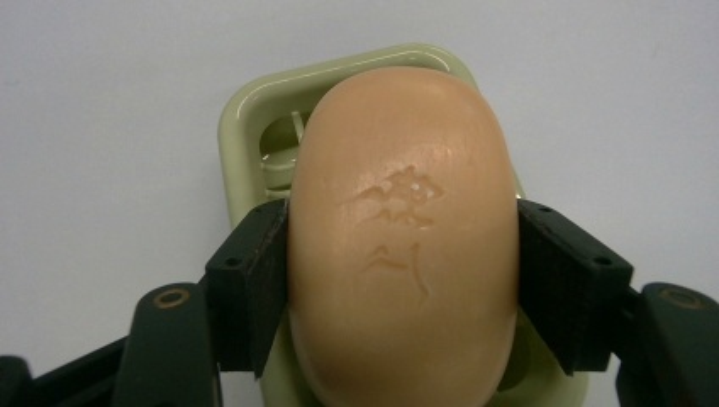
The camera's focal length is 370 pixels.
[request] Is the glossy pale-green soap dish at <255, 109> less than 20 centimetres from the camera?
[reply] Yes.
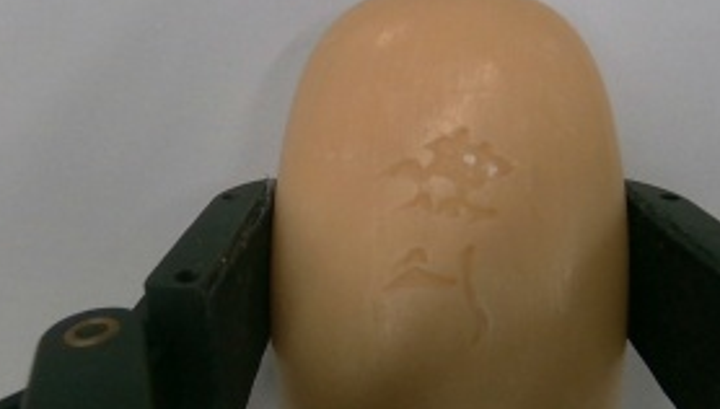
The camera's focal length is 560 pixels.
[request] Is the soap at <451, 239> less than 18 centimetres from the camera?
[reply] Yes.
